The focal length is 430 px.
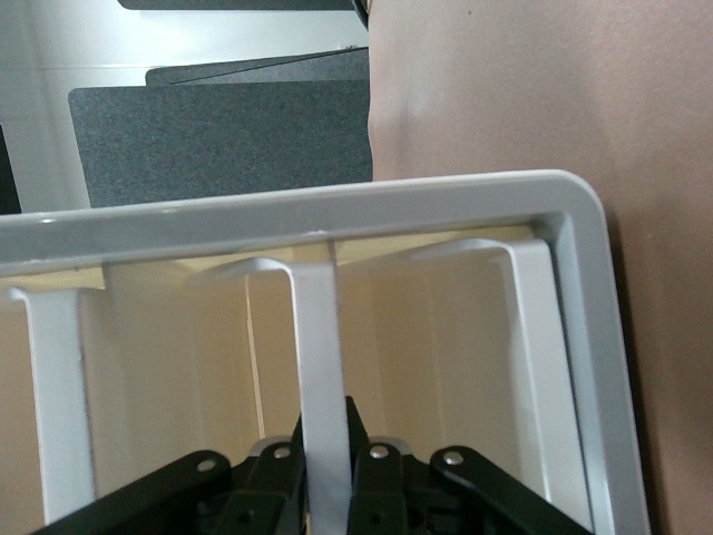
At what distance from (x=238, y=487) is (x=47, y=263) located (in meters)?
0.073

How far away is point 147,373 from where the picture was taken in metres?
0.144

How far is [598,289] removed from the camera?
12.4 cm

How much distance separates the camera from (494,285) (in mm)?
145

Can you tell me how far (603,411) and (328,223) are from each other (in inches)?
3.68

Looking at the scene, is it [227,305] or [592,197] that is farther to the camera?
[227,305]

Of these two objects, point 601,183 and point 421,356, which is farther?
point 421,356

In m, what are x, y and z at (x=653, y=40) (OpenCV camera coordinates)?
(0.076, -0.060, 0.111)

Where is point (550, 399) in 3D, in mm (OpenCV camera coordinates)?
(56, 38, 127)

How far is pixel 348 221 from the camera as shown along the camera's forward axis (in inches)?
4.39

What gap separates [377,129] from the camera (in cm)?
45.7

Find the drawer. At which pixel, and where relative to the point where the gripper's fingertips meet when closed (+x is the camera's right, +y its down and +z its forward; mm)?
(314, 334), offset (-2, -46, -49)

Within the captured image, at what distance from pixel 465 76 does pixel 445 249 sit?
134mm

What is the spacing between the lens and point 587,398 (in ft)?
0.405

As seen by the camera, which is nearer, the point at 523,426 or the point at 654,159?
the point at 654,159

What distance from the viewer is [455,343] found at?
8.13 inches

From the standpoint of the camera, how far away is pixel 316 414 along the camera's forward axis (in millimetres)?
115

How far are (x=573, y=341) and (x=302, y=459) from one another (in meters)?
0.085
